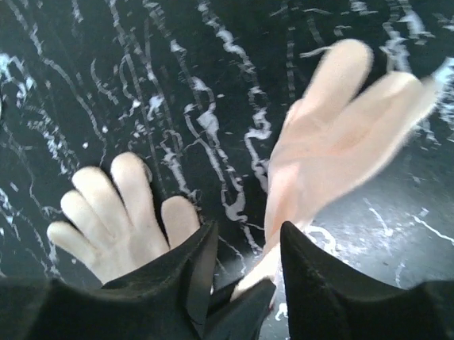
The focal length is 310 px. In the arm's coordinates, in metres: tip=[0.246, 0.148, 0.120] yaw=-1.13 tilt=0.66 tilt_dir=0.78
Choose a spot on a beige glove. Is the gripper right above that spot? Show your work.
Beige glove: at (117, 236)
Going straight down, the gripper lands at: (285, 181)
Offset right in the image: about -0.157 m
Offset up in the image: about -0.062 m
Image right, in the arm's axes = (cos(yaw), sin(yaw)) = (cos(-1.13), sin(-1.13)) = (0.427, -0.904)
Image up, in the arm's axes = (-sin(yaw), cos(yaw)) = (0.904, 0.427)
Move = offset right * image right + offset up * image up = -0.157 * (0.427, -0.904) + (-0.062) * (0.904, 0.427) = (-0.123, 0.115) m
Goal = tip + move = (0.246, 0.148) + (-0.123, 0.115) = (0.123, 0.263) m
Distance to move = sqrt((-0.123)^2 + 0.115^2) = 0.168 m
Lined up (within 0.02 m)? 0.168 >= 0.02, so no
